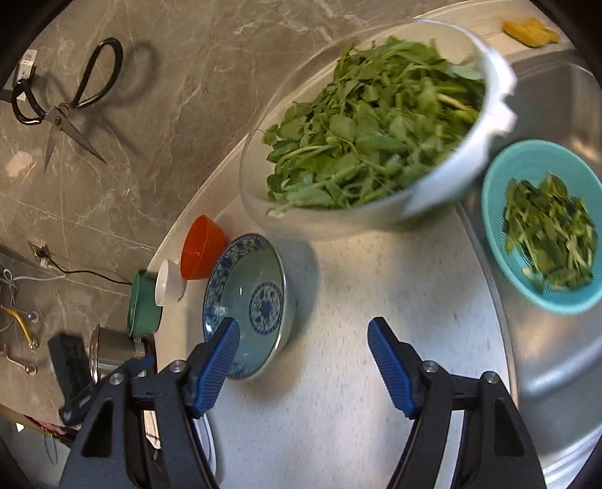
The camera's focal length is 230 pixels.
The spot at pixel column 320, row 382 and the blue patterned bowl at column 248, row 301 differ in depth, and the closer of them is the spot at pixel column 320, row 382.
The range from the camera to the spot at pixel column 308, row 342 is 9 inches.
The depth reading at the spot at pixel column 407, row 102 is 5 inches.
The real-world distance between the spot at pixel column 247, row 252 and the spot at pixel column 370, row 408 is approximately 8 inches.
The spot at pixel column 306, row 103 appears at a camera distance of 9 inches.
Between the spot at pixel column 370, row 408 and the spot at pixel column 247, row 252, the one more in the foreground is the spot at pixel column 370, row 408.
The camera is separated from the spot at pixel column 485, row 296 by 5 inches.
